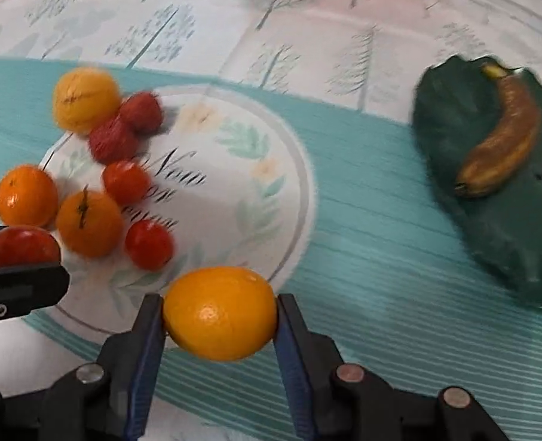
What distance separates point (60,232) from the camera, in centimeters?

Around 18.0 centimeters.

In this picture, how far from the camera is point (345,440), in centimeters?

It's about 6.9 centimeters away.

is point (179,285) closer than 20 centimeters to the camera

yes

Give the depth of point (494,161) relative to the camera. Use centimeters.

20.2 centimeters.

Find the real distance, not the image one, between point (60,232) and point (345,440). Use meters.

Straight line: 0.179 meters.

